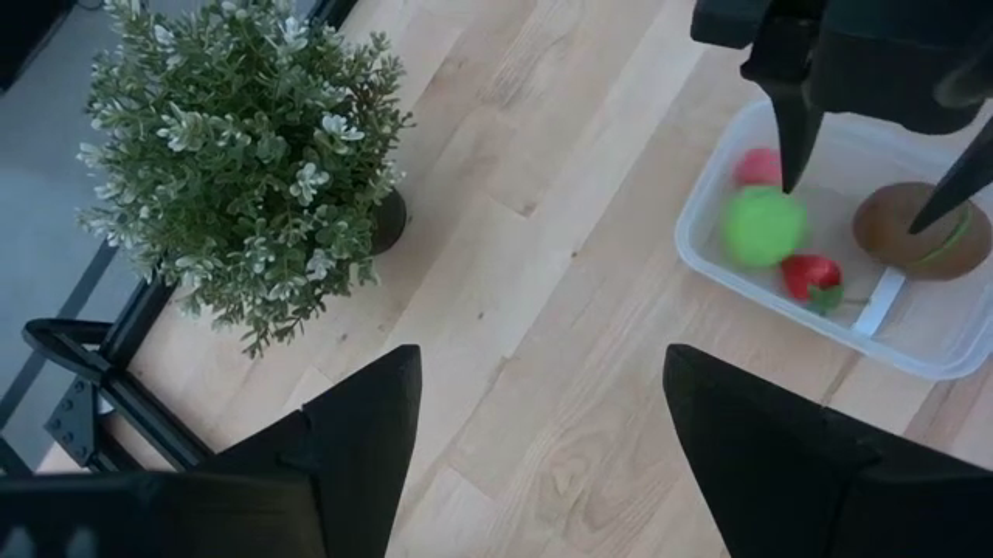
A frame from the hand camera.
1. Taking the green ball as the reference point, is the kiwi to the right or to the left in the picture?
Right.
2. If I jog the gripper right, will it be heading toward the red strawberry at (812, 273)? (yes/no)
Yes.
